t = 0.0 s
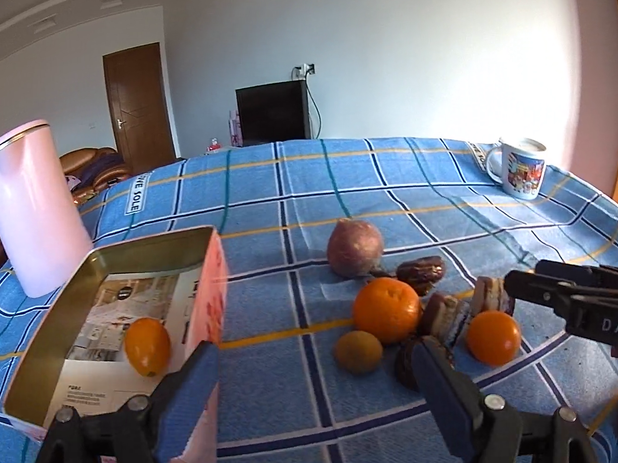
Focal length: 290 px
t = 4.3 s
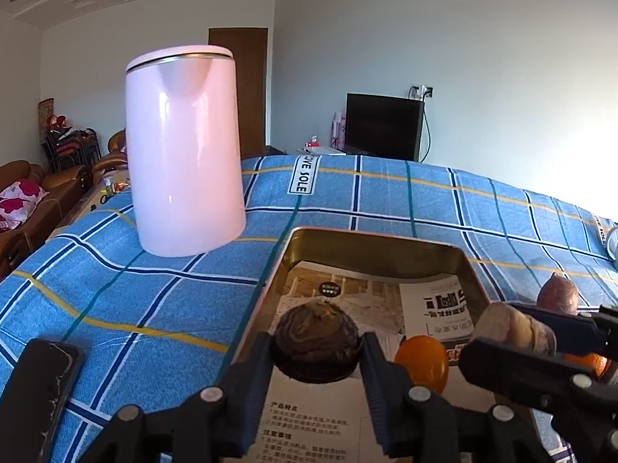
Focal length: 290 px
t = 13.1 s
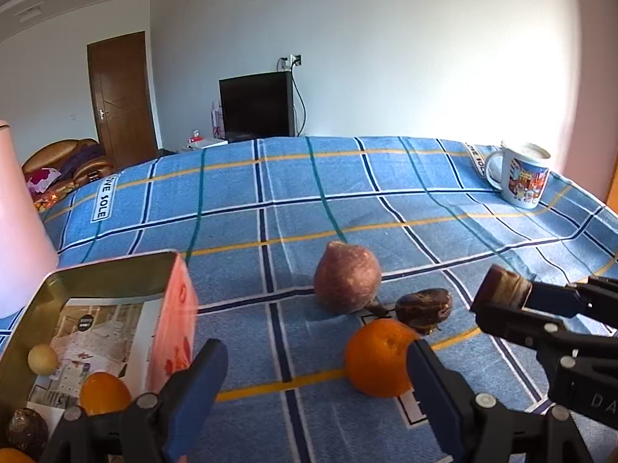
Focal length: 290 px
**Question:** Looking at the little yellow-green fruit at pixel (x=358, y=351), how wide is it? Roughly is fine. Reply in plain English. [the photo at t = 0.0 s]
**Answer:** From the image, the width of the little yellow-green fruit at pixel (x=358, y=351) is estimated at 3 centimetres.

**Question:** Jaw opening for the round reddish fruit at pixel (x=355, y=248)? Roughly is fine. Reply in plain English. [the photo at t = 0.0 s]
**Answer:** Side to side, the width of the round reddish fruit at pixel (x=355, y=248) is about 4 centimetres.

